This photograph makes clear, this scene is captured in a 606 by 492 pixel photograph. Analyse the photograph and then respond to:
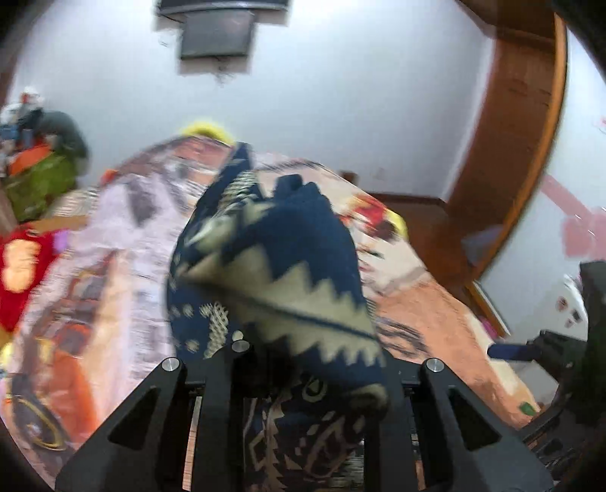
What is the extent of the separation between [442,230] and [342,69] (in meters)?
1.45

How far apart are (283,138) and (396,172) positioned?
0.98 meters

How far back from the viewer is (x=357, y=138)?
1.48 meters

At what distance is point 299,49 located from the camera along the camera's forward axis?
0.99 metres

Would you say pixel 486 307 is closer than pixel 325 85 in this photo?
Yes

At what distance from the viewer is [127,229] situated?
0.41 meters

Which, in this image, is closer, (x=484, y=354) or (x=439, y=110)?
(x=484, y=354)

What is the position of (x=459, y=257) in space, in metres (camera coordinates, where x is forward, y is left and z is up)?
(1.435, -1.145, -0.101)

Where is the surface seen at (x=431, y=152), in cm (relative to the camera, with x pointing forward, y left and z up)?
(168.9, -111.2, 79.7)

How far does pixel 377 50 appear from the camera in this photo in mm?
1051

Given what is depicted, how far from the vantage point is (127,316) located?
27.9cm

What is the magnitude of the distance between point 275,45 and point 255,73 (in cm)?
21.1

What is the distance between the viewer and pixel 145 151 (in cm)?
55.6

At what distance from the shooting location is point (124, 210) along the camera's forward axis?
0.42 metres

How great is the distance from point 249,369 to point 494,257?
4.591 ft

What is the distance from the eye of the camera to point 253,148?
53.66 inches

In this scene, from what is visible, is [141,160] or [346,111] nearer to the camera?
[141,160]

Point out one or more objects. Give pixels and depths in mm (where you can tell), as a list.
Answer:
- navy garment (280, 287)
- bed (435, 314): 296 mm
